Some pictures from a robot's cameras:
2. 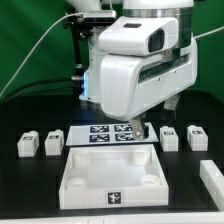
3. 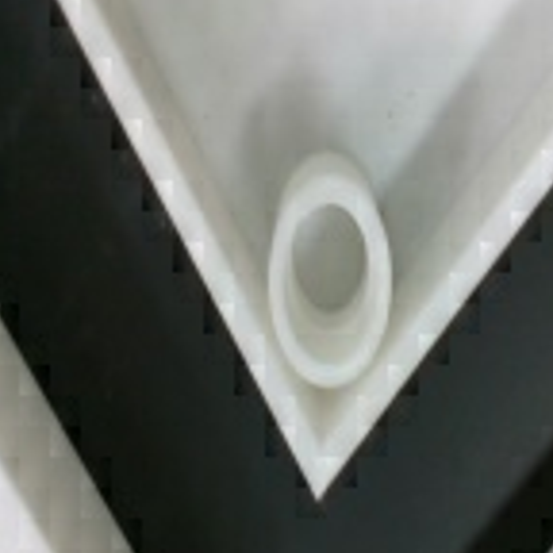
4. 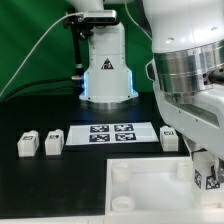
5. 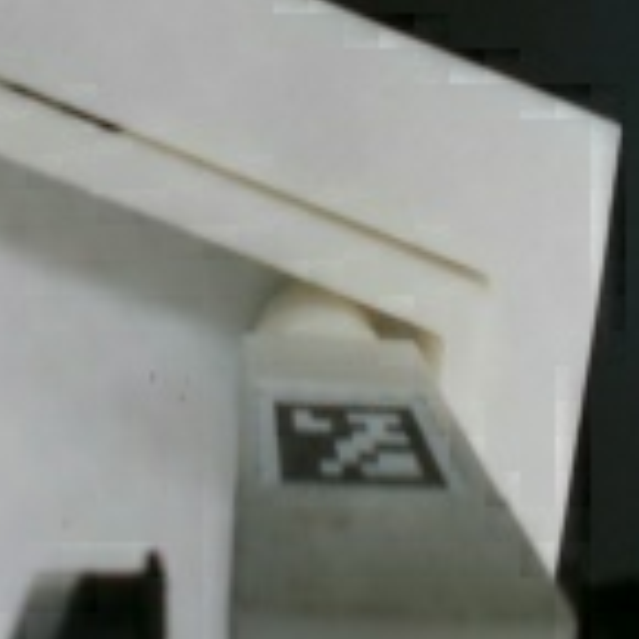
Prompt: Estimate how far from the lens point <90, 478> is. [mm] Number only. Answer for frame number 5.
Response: 153

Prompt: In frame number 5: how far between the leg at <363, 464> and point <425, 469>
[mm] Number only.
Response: 7

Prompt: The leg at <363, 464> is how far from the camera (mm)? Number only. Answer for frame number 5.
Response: 83

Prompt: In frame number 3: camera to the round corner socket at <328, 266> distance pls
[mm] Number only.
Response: 187

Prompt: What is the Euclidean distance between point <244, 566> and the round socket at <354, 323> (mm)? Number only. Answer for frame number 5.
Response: 72

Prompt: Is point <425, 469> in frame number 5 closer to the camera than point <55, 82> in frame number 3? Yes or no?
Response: yes

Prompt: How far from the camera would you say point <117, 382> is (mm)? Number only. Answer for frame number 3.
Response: 196

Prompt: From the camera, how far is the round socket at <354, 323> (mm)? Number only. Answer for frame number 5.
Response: 131

